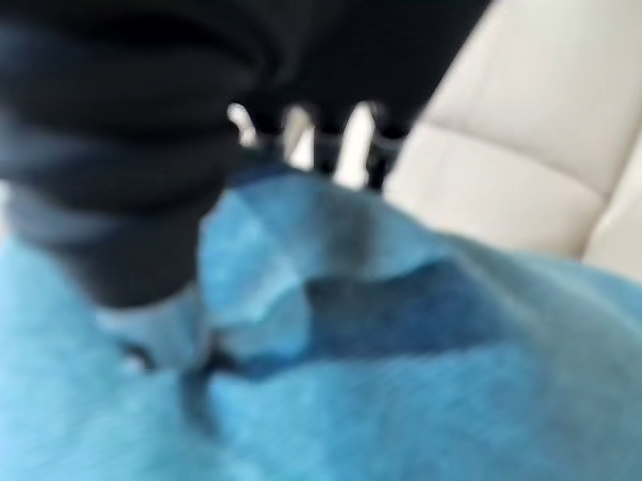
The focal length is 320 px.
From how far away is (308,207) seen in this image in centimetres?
11.6

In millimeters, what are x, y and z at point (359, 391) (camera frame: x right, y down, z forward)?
(15, 37, 86)

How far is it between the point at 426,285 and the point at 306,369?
4.7cm

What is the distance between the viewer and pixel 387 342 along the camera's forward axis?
93mm

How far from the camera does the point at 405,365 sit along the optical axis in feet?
0.294

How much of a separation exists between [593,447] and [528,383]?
25 millimetres

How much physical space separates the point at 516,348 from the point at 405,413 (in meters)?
0.041

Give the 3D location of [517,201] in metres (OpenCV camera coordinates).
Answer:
(0.242, -0.062, 0.364)

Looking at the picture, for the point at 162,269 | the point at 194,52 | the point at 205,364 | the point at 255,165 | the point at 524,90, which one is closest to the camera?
the point at 194,52

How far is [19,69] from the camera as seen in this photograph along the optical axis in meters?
0.040

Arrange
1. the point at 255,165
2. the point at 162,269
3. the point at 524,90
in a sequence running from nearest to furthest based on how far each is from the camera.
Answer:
the point at 162,269
the point at 255,165
the point at 524,90

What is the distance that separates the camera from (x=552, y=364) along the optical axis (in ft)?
0.325

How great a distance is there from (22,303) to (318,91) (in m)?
0.102

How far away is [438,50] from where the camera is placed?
7.2 centimetres

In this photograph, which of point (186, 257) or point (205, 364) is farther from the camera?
point (205, 364)

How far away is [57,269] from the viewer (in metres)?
0.063

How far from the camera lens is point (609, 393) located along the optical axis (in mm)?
96

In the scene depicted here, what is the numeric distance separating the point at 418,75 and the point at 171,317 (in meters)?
0.085

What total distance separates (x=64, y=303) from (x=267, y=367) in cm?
6.2

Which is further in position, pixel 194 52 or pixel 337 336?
pixel 337 336

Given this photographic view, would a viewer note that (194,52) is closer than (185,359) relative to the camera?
Yes

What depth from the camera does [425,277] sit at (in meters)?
0.104

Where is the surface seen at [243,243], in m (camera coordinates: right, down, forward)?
(-0.022, -0.005, 0.112)
